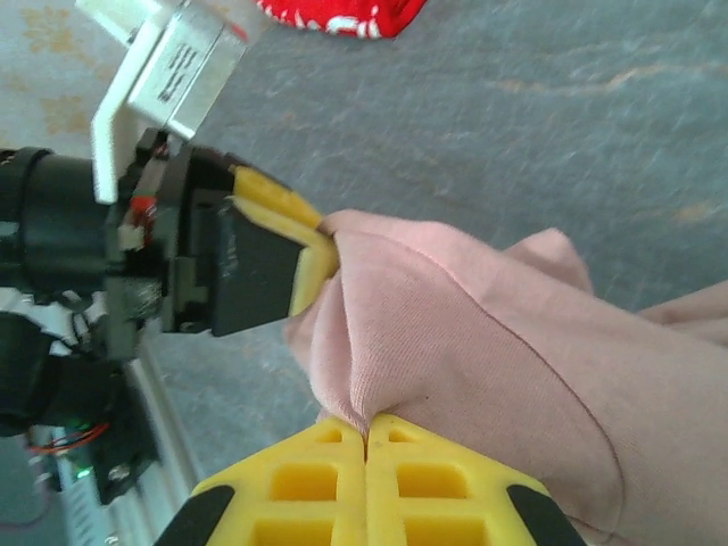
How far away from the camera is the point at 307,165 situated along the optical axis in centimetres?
43.0

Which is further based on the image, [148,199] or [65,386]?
[65,386]

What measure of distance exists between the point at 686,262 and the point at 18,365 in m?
0.47

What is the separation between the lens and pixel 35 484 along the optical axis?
1.466ft

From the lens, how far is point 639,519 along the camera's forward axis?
0.14 m

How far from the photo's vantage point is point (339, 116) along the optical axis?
1.426 ft

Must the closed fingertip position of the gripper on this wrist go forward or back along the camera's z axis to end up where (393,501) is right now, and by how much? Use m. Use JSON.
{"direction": "back", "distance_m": 0.034}

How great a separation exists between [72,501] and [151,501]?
0.11m

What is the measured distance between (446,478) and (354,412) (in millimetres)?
24

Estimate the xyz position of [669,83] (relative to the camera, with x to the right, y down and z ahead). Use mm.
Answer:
(193, -119, 283)

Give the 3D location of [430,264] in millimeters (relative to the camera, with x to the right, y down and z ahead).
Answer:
(20, -2, 145)

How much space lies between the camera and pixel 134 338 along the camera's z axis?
0.17 meters

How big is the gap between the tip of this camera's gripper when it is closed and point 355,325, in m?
0.03

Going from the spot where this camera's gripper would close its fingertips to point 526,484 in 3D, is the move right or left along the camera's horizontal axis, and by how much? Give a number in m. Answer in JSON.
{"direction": "right", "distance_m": 0.022}

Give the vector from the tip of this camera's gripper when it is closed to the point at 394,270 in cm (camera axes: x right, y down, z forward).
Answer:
(0.8, -3.5, 4.4)

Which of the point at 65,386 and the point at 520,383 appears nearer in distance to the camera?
the point at 520,383

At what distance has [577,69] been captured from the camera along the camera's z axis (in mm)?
321

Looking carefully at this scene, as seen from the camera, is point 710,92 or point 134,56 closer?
point 134,56

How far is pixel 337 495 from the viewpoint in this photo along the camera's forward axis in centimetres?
6.2

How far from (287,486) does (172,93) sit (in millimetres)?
132

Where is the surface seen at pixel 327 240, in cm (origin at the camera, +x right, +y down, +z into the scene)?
(-1.9, -1.3, 20.6)

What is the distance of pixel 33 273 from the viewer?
164mm

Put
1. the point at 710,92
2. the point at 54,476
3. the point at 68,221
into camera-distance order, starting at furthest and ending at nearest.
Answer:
the point at 54,476
the point at 710,92
the point at 68,221

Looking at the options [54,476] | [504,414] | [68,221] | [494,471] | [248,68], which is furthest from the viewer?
[248,68]

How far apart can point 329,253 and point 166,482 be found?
286mm

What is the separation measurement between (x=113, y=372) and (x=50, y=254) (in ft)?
1.04

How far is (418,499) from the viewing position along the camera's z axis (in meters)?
0.06
